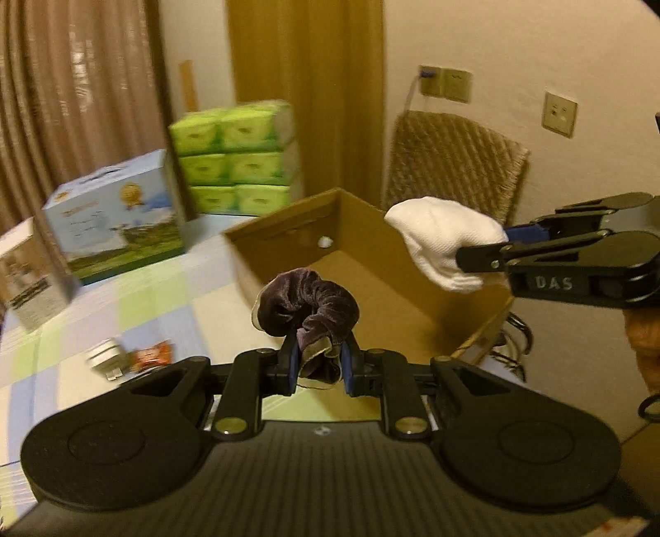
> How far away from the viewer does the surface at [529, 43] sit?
17.8 inches
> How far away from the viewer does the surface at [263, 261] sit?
19.2 inches
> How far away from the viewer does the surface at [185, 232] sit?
26.1 inches
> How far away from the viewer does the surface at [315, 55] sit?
26.5 inches
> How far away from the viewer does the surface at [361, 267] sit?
21.3 inches
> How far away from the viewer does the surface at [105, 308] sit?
19.0 inches
